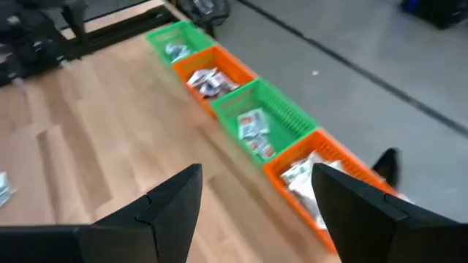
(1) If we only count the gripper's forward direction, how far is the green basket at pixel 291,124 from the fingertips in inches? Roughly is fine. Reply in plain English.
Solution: Ignoring sideways offset, the green basket at pixel 291,124 is ahead of the fingertips along the approach axis by 12 in.
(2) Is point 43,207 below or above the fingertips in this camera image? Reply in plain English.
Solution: In the camera image, point 43,207 is below the fingertips.
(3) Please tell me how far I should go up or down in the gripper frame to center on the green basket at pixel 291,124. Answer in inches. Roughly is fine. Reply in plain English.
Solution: The up/down offset of the green basket at pixel 291,124 from the tool axis, in the gripper's own frame, is 3 in down.
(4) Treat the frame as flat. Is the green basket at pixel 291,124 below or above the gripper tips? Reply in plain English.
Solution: The green basket at pixel 291,124 appears above the gripper tips in the frame.
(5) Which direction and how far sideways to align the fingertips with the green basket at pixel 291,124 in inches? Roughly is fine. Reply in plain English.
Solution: The lateral shift required before the jaws line up with the green basket at pixel 291,124 is 3 in to the right.
